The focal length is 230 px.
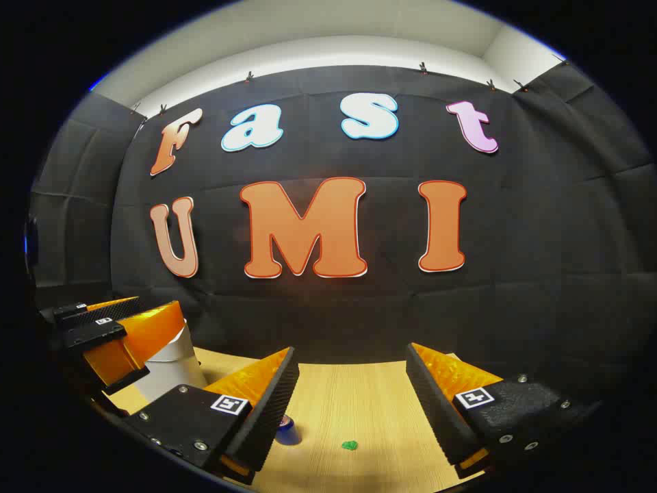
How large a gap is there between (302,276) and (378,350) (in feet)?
1.19

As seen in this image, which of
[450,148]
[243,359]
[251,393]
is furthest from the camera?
[243,359]

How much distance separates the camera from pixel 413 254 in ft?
1.87

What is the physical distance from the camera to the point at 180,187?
0.63 metres

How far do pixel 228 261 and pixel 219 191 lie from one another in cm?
25.1

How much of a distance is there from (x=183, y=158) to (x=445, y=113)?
95.7cm

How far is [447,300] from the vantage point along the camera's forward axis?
1.886 ft

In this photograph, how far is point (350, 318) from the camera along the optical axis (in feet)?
1.98

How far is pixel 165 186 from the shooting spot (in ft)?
2.08

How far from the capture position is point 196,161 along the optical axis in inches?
24.64

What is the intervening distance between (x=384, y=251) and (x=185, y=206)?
25.71 inches

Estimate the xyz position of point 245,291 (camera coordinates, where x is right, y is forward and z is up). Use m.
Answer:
(-0.254, 0.619, -0.152)

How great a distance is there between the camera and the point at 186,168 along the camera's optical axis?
2.064ft

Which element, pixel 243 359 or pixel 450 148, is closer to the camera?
pixel 450 148

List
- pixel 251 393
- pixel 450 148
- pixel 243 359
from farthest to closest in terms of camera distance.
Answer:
pixel 243 359
pixel 450 148
pixel 251 393

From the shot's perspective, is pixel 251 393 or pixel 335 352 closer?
pixel 251 393

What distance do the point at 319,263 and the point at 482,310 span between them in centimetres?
57.0

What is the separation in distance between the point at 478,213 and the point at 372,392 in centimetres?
67.5

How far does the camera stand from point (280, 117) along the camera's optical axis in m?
0.59

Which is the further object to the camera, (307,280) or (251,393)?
(307,280)

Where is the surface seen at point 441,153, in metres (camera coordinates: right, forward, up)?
(0.337, 0.548, 0.328)

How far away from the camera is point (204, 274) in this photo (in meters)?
0.63

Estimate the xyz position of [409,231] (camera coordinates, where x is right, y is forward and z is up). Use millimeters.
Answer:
(221, 566, 47)
